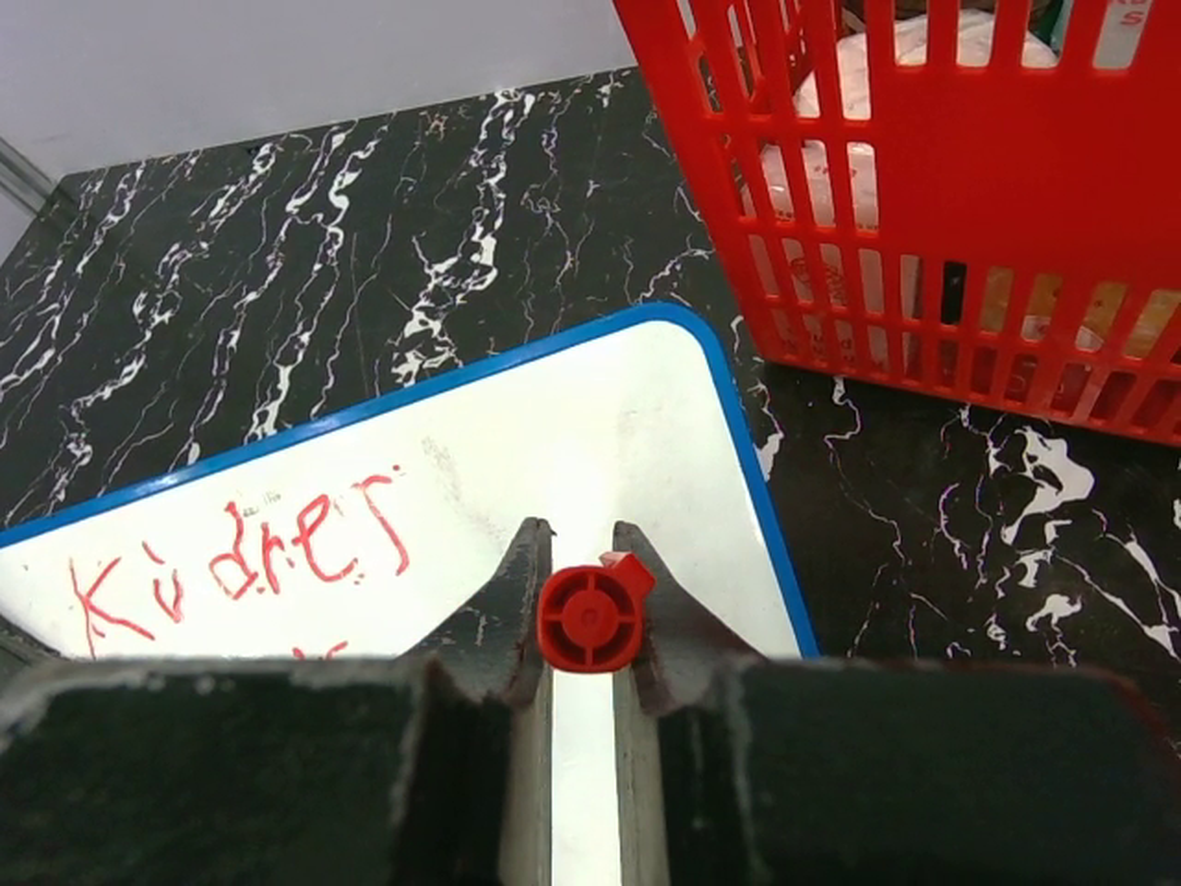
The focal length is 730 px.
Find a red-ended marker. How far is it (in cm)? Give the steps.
Location: (593, 604)
Edges: (596, 567), (596, 672)
Size in pixels = 672 − 567 = 105 px
True size ≈ 1.4 cm
Depth = focal length × true size ÷ size in pixels = 730 × 1.4 ÷ 105 = 9.7 cm
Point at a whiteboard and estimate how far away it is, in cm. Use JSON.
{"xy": [325, 539], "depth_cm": 24.6}
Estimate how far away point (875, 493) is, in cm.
33.2
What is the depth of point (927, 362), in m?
0.311
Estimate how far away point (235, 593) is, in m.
0.252
